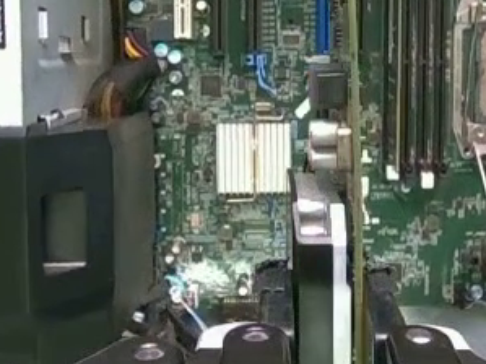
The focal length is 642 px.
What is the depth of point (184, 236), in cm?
38.0
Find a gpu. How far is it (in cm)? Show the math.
Location: (322, 298)
Edge pixels: (294, 315), (352, 312)
Apparent size = sqrt((352 - 294)^2 + (315 - 312)^2) = 58 px
Physical size: about 1.2 cm
Depth = focal length * physical size / apparent size = 642 * 1.2 / 58 = 13.3 cm
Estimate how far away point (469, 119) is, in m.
0.380
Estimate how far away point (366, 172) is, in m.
0.382
